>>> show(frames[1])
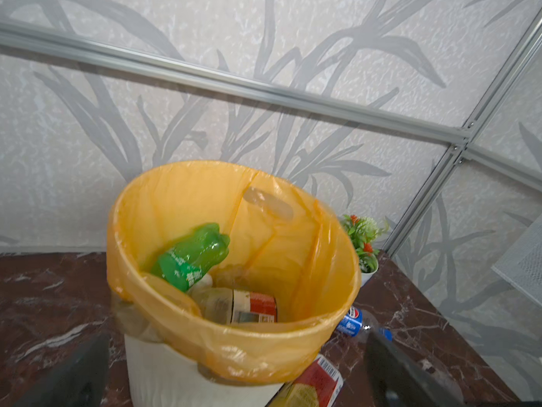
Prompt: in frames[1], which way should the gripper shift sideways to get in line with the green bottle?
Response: left

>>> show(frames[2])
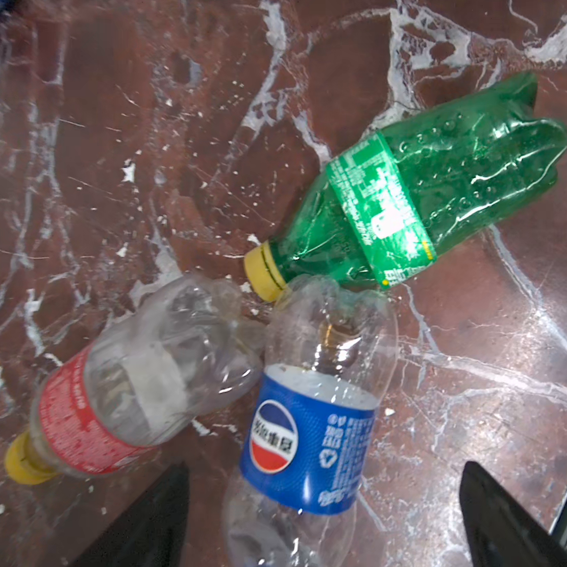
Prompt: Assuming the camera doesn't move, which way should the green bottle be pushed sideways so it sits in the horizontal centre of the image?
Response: left

